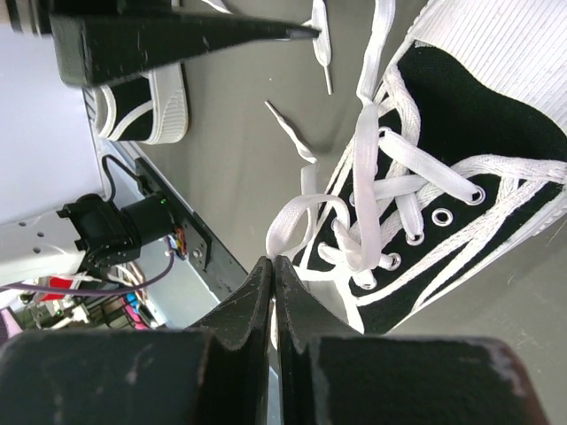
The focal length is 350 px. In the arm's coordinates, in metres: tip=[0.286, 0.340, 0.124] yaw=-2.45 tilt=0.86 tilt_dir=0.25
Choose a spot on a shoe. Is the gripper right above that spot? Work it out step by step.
Shoe: pixel (455, 155)
Going straight down, the gripper lands at: (325, 232)
Gap right in the image ≈ 0.039 m
Gap up in the image ≈ 0.044 m
Image right, in the arm's axes = (cos(yaw), sin(yaw)) = (cos(-2.45), sin(-2.45)) = (-0.770, -0.638)
Image up, in the arm's axes = (-sin(yaw), cos(yaw)) = (0.638, -0.770)
Move = gap right × image right + gap up × image up = 0.039 × (-0.770, -0.638) + 0.044 × (0.638, -0.770) = (-0.002, -0.059) m
Target = tip + move = (0.286, 0.340) + (-0.002, -0.059) = (0.284, 0.281) m
Length of the move = √((-0.002)² + (-0.059)²) = 0.059 m
Lined up (within 0.02 m)? 0.059 ≥ 0.02, so no
